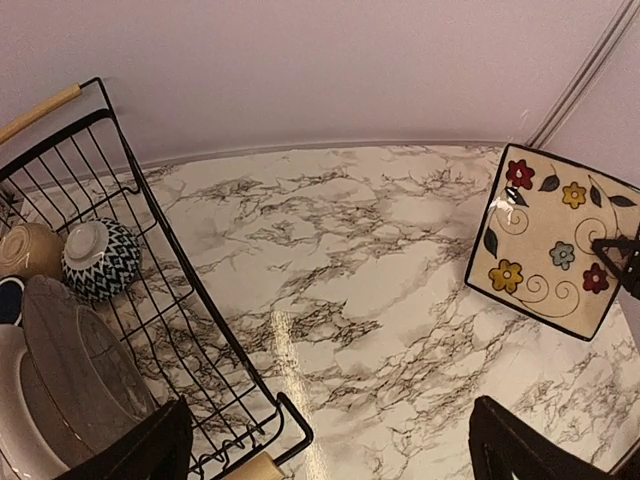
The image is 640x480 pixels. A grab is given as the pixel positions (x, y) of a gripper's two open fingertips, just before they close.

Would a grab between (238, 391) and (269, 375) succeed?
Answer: No

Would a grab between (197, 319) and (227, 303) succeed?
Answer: Yes

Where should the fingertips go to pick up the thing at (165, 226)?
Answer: [[199, 315], [222, 301]]

